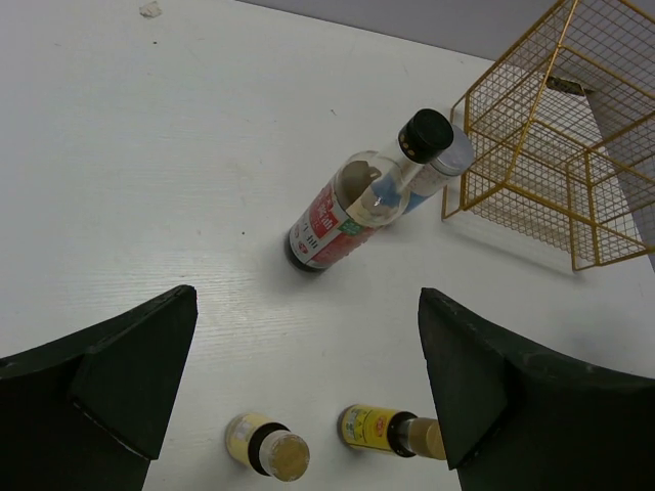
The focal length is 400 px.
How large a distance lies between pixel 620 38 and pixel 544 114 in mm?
182

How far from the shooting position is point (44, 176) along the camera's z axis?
40.1 cm

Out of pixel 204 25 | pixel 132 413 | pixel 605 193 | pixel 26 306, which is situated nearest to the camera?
pixel 132 413

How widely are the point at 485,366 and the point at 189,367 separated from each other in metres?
0.36

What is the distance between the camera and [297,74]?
56.0 cm

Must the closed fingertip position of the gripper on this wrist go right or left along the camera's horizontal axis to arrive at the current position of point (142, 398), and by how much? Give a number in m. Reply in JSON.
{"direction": "left", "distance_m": 0.042}

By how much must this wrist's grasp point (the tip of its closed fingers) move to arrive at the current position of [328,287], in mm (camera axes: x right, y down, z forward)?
(15, 29, 323)

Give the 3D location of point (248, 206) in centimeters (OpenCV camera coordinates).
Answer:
(-8.4, -5.0, 47.0)

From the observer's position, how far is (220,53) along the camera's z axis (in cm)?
52.4

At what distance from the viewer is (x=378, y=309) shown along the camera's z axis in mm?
487

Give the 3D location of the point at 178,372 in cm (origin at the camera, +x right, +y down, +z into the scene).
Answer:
(-4.7, 4.1, 13.2)

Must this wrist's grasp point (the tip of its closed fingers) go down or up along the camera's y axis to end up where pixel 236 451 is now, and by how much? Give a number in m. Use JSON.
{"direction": "down", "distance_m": 0.155}

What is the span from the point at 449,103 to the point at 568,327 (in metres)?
0.39

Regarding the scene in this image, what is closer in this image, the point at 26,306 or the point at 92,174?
the point at 26,306

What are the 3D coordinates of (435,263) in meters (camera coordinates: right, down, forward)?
(0.156, 0.019, 0.540)

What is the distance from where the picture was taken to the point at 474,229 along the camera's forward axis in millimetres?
586

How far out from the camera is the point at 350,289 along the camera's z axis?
48.3cm

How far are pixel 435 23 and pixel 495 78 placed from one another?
6.38 inches

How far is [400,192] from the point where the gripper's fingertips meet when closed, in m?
0.19

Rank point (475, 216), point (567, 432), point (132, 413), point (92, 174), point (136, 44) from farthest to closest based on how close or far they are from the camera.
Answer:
point (475, 216), point (136, 44), point (92, 174), point (132, 413), point (567, 432)

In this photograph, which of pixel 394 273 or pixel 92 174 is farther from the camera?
pixel 394 273

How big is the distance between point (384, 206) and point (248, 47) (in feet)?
1.18

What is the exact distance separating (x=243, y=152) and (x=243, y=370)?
0.26 metres

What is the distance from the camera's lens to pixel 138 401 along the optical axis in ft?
0.34

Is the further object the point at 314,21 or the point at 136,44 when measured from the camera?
the point at 314,21

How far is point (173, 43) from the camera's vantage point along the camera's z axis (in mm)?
503

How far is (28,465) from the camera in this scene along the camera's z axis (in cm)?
6.8
